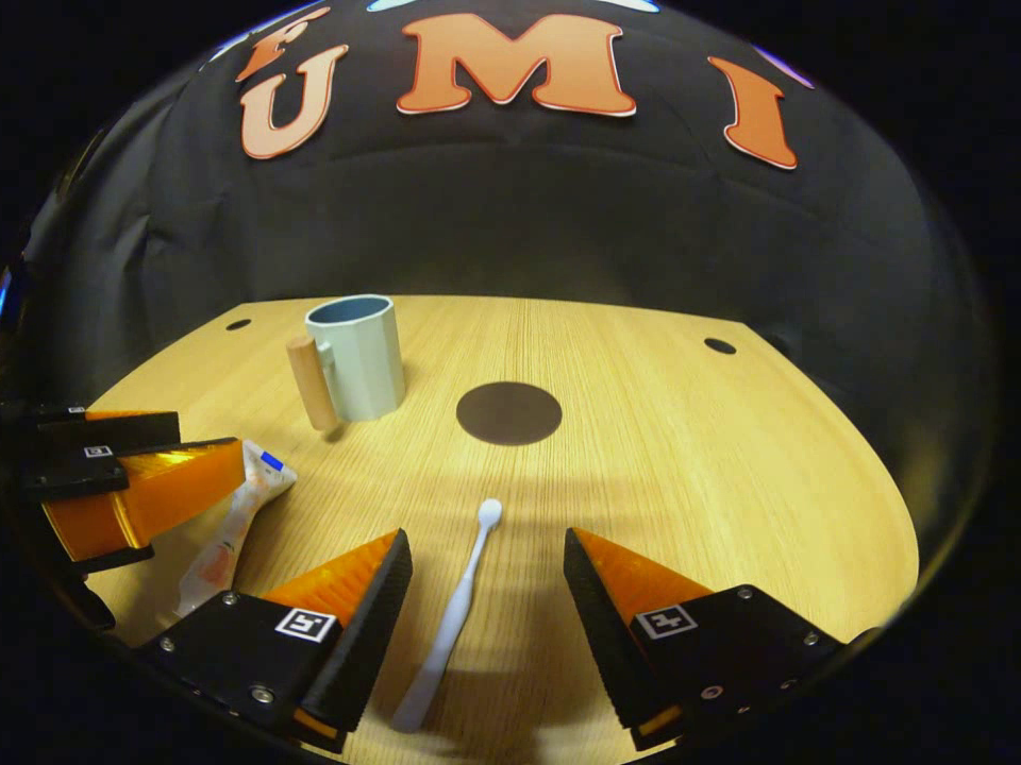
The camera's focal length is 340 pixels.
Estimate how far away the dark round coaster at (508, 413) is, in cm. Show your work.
True size ≈ 8.3 cm
Opposite edges: (455, 413), (562, 413)
Apparent size = 562 − 455 = 107 px
Depth = focal length × true size ÷ apparent size = 340 × 8.3 ÷ 107 = 26.4 cm
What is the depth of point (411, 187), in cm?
44.1
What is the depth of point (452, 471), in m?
0.21
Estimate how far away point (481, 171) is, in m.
0.41
